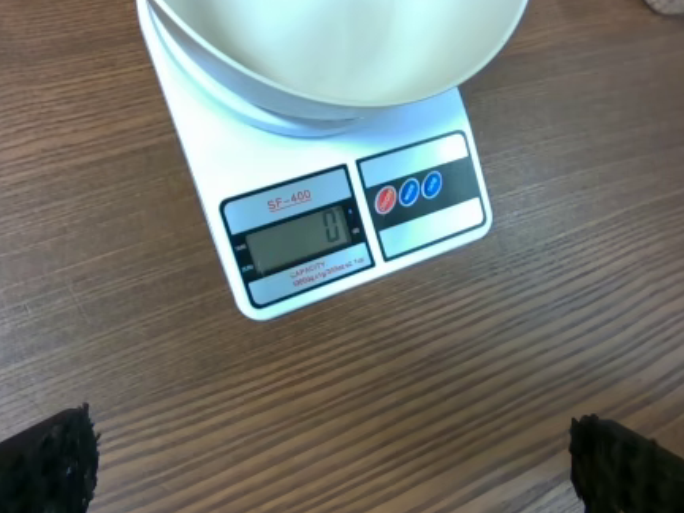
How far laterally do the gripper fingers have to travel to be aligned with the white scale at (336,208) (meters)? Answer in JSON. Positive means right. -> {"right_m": -0.005}
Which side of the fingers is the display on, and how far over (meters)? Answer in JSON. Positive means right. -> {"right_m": -0.022}
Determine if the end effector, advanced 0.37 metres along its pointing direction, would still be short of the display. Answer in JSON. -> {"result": false}
